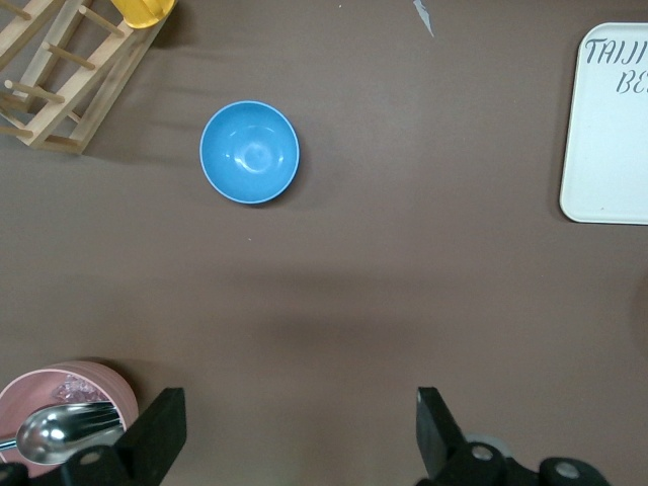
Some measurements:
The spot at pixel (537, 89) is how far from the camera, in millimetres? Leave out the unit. 537
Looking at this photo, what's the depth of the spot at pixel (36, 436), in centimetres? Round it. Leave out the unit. 58
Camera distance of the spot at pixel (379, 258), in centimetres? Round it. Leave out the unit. 59
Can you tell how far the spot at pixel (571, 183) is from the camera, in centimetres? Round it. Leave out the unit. 55
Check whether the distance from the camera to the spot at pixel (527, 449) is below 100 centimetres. Yep.
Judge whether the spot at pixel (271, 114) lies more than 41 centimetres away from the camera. Yep.
